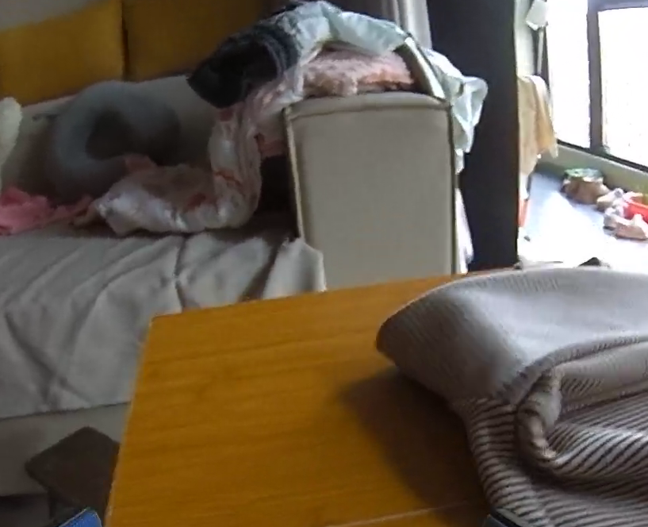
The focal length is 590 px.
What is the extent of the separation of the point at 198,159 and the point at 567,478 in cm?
120.3

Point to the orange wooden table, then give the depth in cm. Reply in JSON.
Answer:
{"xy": [288, 449], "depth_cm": 28.2}

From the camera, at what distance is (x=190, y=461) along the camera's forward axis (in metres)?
0.278

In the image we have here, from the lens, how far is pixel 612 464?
0.221 m

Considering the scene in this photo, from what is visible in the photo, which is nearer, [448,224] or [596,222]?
[448,224]

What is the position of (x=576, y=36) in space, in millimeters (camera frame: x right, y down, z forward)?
(1622, -1528, 3416)

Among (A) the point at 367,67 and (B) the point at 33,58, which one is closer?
(A) the point at 367,67

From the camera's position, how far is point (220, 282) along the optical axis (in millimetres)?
849

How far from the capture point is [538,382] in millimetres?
250

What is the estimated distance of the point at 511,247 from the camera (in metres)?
1.525

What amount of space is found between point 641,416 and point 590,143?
3704mm

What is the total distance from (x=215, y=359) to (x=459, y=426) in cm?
17.0

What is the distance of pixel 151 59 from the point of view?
1446 millimetres

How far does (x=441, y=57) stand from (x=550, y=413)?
1.010 meters

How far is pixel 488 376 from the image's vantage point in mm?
262

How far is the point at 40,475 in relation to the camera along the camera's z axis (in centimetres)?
71.1

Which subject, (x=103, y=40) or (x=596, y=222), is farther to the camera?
(x=596, y=222)

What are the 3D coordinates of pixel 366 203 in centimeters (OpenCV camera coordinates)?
(6.2, -8.8, 86.2)
